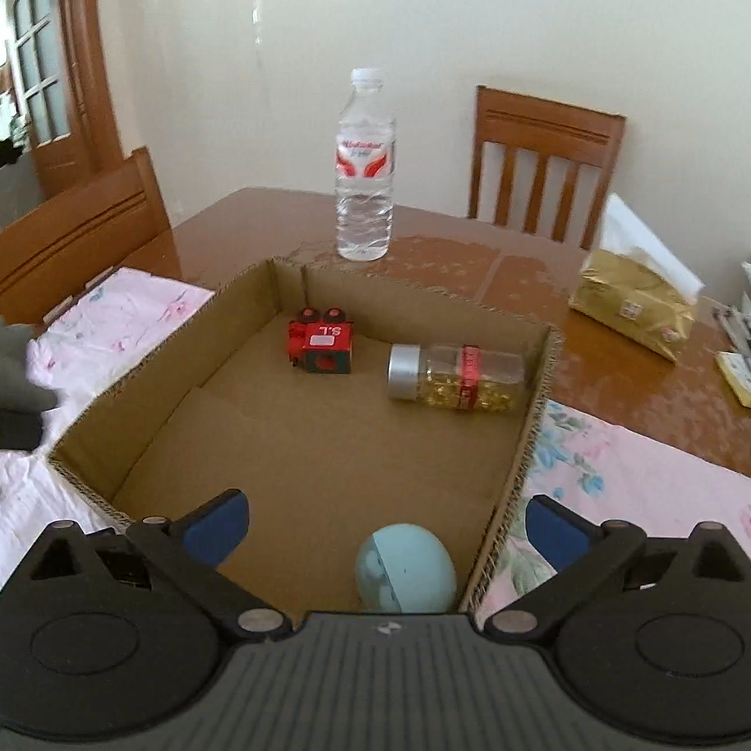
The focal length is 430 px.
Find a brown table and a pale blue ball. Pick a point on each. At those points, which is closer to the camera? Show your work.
Brown table: at (606, 370), depth ≈ 36.1 cm
Pale blue ball: at (406, 569), depth ≈ 20.6 cm
Compare the depths: 20.6 < 36.1
Closer to the camera: pale blue ball
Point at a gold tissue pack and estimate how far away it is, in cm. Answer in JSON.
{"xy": [635, 307], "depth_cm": 36.5}
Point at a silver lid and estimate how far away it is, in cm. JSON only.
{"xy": [404, 372], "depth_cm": 28.7}
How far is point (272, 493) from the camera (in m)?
0.26
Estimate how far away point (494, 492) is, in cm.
26.2
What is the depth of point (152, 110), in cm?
132.1
